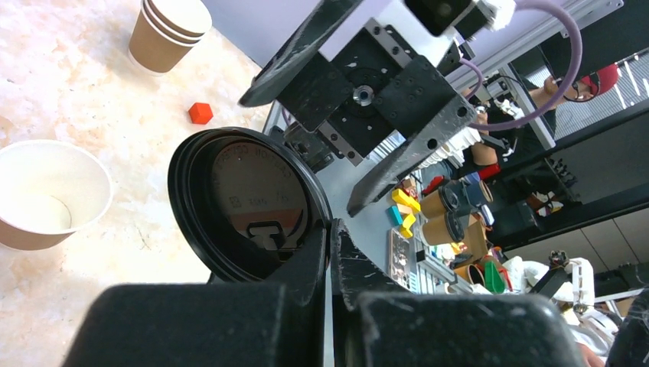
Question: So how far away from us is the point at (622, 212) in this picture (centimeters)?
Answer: 300.7 cm

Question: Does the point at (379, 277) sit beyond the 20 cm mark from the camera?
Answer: no

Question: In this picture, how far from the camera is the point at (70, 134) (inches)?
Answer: 15.5 in

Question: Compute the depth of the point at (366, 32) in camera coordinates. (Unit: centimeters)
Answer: 25.0 cm

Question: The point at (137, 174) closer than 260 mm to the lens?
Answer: no

